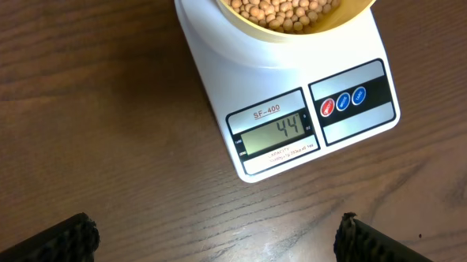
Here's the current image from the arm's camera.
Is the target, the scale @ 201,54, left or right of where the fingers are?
Left.
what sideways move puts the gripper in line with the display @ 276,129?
From here, 4.7 centimeters right.
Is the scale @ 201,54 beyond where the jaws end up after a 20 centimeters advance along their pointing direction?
Nope
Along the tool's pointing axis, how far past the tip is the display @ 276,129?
Approx. 12.4 centimeters.
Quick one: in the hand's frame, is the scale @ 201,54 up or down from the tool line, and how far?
You'd move 4.5 centimeters up.
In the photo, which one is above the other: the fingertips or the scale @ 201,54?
In the photo, the scale @ 201,54 is above the fingertips.
